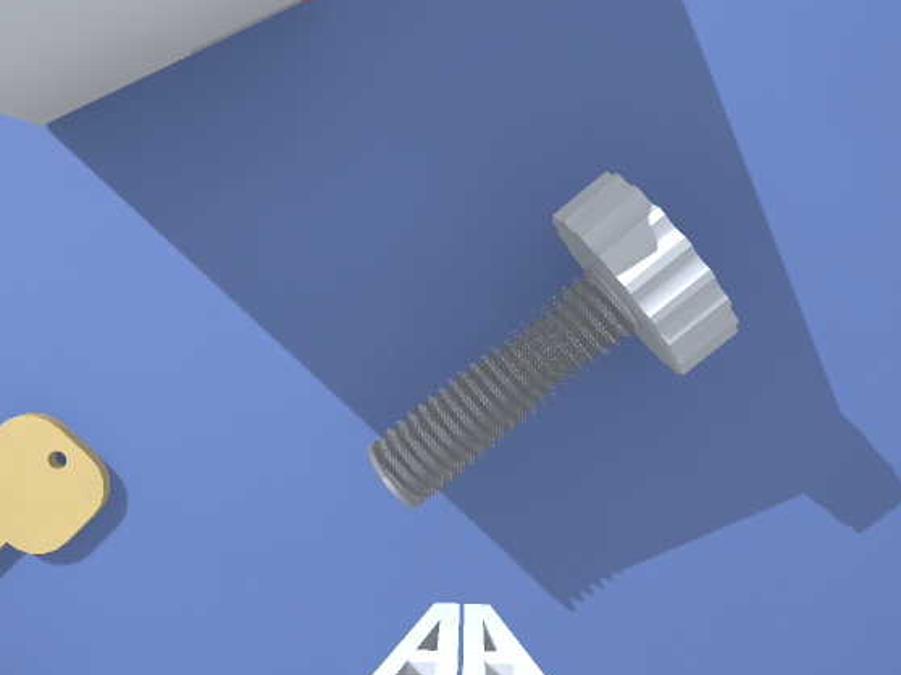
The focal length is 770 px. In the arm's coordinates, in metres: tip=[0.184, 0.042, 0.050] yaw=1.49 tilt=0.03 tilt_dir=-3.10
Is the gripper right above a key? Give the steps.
Key: at (18, 501)
Going straight down, the gripper lands at: (463, 567)
Error right in the image: about -0.096 m
Error up in the image: about 0.013 m
Image right, in the arm's axes = (cos(yaw), sin(yaw)) = (cos(1.49), sin(1.49)) = (0.081, 0.997)
Image up, in the arm's axes = (-sin(yaw), cos(yaw)) = (-0.997, 0.081)
Move = error right * image right + error up * image up = -0.096 * (0.081, 0.997) + 0.013 * (-0.997, 0.081) = (-0.021, -0.095) m
Goal = tip + move = (0.184, 0.042) + (-0.021, -0.095) = (0.163, -0.053) m
Length of the move = sqrt((-0.021)^2 + (-0.095)^2) = 0.097 m
Lined up (within 0.02 m)? 0.097 >= 0.02, so no
